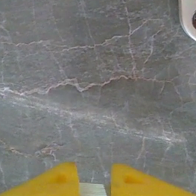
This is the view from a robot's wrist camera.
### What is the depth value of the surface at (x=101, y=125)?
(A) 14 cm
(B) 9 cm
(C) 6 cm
A

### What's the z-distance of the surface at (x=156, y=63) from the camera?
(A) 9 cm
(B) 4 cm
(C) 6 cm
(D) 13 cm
D

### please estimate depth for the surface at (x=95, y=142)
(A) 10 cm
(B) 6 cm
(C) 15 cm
C

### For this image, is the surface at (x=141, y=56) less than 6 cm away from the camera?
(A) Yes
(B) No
B

